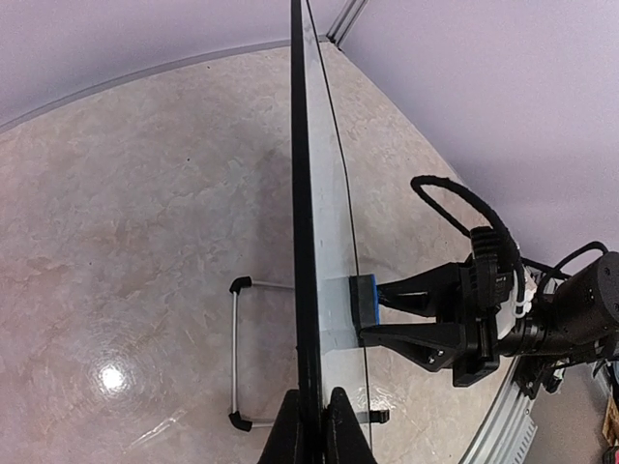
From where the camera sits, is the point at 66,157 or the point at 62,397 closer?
the point at 62,397

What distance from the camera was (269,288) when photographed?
14.49 inches

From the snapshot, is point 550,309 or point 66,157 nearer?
point 550,309

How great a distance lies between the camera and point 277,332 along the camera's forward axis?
0.349 m

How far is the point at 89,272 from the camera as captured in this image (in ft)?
0.957

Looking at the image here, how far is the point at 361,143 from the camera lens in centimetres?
54.4

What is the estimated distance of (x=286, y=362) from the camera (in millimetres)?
337

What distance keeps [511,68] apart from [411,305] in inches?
20.76

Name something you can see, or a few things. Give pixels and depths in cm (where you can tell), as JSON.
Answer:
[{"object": "board", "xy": [302, 193], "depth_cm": 10.1}, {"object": "wire stand", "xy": [235, 358]}, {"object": "eraser", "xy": [365, 300], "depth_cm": 24.6}]

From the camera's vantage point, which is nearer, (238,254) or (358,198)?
(238,254)

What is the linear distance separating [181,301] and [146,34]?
38.2 cm

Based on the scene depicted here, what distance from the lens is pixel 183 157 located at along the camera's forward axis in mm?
395

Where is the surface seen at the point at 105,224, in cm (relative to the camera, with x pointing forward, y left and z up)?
(32.0, 21.8, 0.9)

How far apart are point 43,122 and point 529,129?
79.2 cm

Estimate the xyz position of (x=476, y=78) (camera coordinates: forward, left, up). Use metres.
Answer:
(0.569, -0.325, 0.301)

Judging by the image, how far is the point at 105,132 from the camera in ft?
1.190

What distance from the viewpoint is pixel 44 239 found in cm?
28.2

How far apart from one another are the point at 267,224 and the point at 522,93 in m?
0.526
